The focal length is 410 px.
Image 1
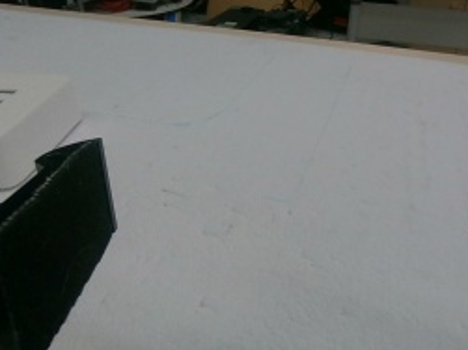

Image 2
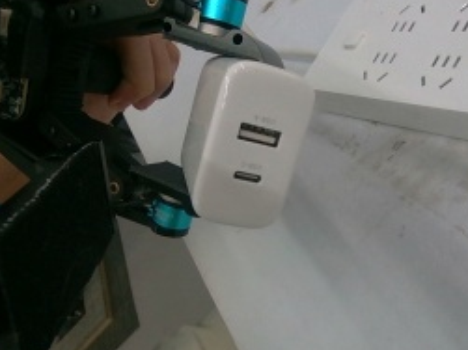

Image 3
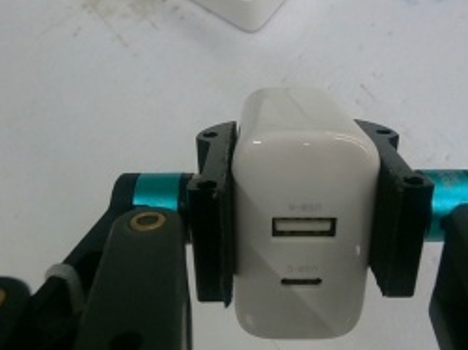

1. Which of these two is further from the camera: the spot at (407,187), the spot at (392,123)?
the spot at (392,123)
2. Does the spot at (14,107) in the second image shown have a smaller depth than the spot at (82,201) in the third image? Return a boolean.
true
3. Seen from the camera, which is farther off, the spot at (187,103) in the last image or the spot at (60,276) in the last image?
the spot at (187,103) in the last image
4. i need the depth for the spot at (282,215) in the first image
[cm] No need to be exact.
approximately 20 cm
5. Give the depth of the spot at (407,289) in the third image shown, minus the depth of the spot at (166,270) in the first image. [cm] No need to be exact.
-8 cm
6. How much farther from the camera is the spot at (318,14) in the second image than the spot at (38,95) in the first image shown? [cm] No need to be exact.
14 cm
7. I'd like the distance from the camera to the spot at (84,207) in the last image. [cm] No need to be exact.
approximately 24 cm
